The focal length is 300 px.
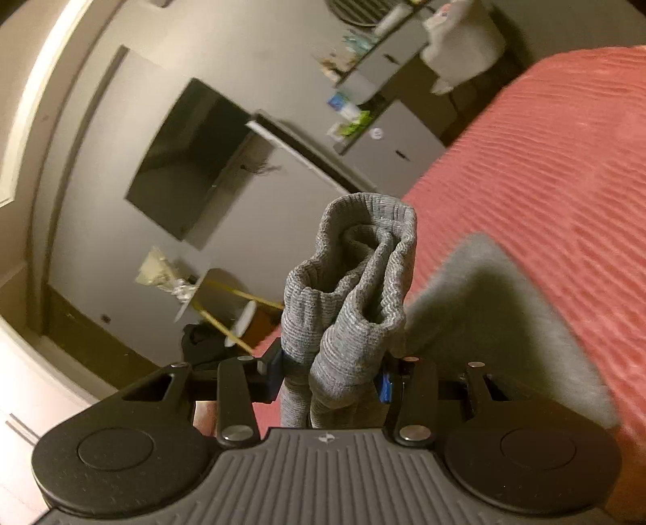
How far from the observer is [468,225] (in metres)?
0.395

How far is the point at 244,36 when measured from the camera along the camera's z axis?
1369 mm

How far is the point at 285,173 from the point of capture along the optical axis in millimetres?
1903

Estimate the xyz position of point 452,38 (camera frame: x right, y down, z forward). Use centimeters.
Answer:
(52.7, -100.5, 89.8)

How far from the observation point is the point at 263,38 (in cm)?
137.9

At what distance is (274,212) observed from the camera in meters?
2.021

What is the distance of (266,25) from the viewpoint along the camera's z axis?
1333mm

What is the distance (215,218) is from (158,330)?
123.9cm

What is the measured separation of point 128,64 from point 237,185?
1.300 m

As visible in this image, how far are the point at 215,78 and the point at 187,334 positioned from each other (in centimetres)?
188.1

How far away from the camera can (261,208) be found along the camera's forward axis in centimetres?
201.3

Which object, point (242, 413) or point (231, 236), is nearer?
point (242, 413)

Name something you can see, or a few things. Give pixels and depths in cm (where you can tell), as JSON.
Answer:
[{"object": "wall-mounted dark TV", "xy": [189, 162], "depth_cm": 175.5}, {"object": "pants", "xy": [355, 283]}, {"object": "bed stand grey cabinets", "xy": [387, 133], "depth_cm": 136.1}]

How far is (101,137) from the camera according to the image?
1601 millimetres

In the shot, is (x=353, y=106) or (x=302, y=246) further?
(x=302, y=246)

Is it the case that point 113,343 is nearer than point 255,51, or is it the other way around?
point 255,51

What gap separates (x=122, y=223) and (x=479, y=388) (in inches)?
99.40

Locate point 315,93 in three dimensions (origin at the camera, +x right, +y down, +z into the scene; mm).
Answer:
(-72, -1083, 1568)
